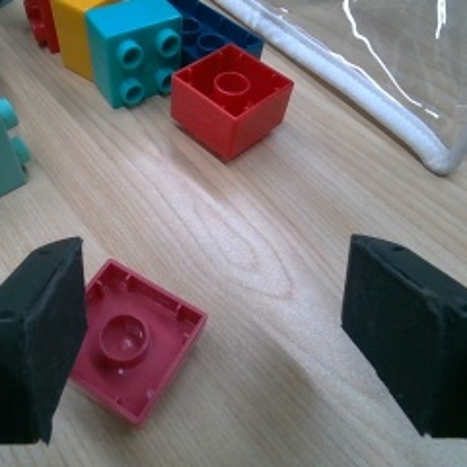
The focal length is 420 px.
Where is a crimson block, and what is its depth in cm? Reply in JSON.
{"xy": [230, 92], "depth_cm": 15.7}
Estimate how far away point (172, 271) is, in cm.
13.2
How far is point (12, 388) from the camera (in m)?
0.063
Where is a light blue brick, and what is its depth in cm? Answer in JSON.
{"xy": [133, 28], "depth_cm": 15.0}
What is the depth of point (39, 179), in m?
0.150
